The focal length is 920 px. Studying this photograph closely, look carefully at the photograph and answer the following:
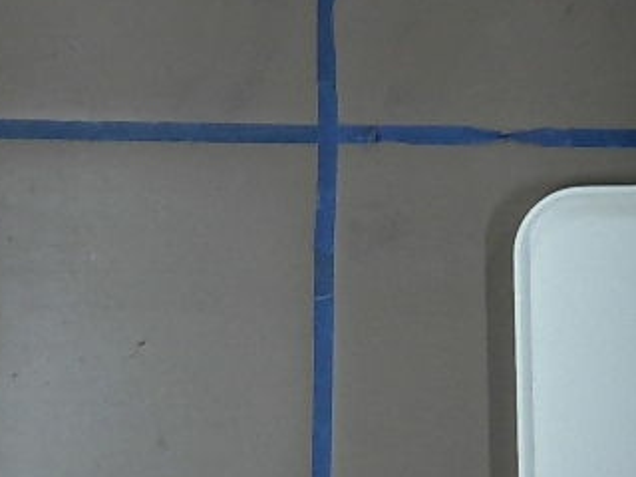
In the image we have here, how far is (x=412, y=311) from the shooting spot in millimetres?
478

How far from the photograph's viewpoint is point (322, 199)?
0.48 metres

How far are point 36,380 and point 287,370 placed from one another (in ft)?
0.42

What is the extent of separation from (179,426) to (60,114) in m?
0.17

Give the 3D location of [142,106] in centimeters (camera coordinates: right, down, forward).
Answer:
(-9.0, -6.8, 48.0)

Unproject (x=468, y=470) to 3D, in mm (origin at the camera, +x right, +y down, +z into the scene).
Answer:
(78, 120, 482)

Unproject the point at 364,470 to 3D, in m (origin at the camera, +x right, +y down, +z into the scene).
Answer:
(0.025, 0.120, 0.486)

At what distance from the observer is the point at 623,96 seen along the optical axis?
46.4 cm

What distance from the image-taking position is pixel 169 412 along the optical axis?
490 mm

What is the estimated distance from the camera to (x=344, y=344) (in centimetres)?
48.2

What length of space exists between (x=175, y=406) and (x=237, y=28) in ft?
0.65

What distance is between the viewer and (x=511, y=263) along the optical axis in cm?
47.3

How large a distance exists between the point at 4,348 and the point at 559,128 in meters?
0.31

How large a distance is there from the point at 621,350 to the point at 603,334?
1.2cm

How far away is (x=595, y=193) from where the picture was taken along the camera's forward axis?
0.46 meters

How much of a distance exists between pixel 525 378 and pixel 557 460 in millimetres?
45

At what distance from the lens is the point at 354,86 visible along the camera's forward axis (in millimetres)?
472

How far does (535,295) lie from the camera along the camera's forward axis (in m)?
0.47
